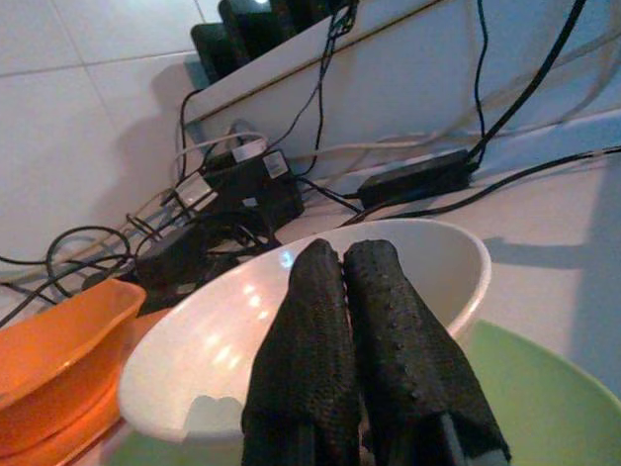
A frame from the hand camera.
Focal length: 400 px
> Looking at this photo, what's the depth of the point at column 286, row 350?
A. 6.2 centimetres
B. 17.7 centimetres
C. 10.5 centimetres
A. 6.2 centimetres
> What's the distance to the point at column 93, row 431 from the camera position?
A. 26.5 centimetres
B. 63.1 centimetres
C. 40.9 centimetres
A. 26.5 centimetres
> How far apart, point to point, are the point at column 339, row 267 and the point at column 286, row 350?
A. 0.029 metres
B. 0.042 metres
A. 0.029 metres
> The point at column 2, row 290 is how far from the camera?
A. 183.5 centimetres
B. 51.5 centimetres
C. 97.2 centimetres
B. 51.5 centimetres
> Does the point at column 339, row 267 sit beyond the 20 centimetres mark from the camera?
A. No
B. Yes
A. No
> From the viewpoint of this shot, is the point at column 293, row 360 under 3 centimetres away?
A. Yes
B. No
B. No
